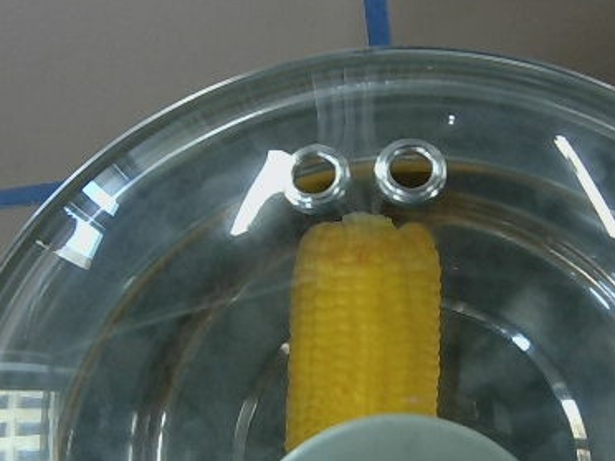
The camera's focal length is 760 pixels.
Camera-to-spot at x=126, y=227 range? [centimetres] Leave out the unit.
=> 21.2
Tell me the distance from the viewpoint to the spot at x=103, y=197. [centimetres] Leave out the unit.
=> 20.6
Which one is more in the foreground, the spot at x=333, y=286 or the spot at x=481, y=118?
=> spot at x=481, y=118
Can you tell how much farther the camera is from the spot at x=529, y=20 than from the spot at x=296, y=73? [centimetres] Leave out the unit.
=> 13.4
Give me the range from the camera to the spot at x=108, y=185. [centimetres] Leave out the unit.
=> 20.6
